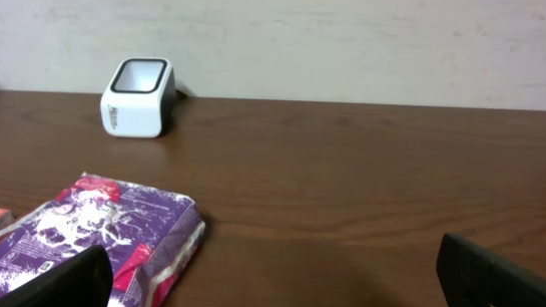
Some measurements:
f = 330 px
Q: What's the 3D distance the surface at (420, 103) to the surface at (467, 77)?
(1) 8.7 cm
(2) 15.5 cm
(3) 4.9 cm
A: 1
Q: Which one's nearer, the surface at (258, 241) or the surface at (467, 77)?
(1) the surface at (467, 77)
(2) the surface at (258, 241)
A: 2
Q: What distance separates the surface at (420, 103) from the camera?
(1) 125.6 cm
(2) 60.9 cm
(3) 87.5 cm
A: 2
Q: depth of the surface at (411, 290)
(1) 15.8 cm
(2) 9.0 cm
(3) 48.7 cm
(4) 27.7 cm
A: 4
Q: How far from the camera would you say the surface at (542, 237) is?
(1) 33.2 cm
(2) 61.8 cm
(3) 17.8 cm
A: 1
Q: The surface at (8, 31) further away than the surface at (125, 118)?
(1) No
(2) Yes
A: 2
